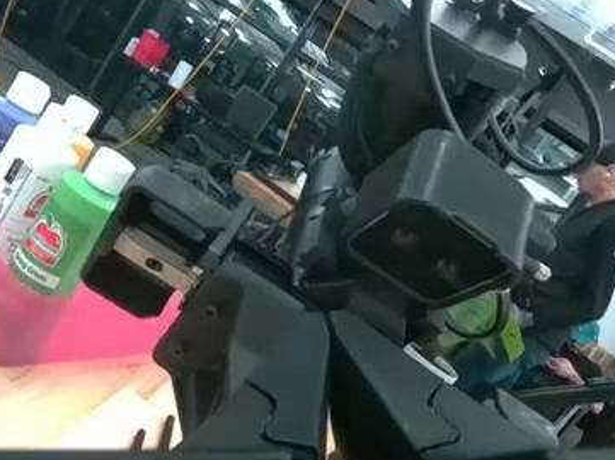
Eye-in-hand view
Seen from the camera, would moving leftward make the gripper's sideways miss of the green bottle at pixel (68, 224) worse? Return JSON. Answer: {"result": "no"}
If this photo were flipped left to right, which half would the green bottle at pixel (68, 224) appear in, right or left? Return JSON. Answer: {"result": "right"}
